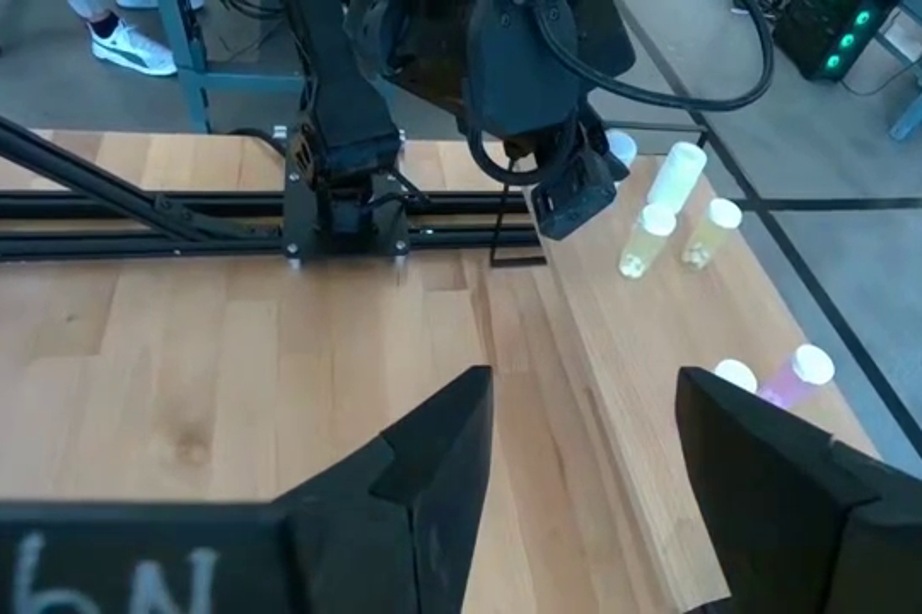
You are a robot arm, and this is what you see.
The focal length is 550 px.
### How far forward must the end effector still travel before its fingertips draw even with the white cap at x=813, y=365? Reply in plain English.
The approach depth from the fingertips to the white cap at x=813, y=365 is about 226 millimetres.

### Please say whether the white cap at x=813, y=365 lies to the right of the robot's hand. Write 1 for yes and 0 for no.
1

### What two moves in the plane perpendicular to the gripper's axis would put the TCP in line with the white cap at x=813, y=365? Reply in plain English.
Aligning the claw with the white cap at x=813, y=365 in the tool frame takes 174 millimetres to the right and 110 millimetres down.

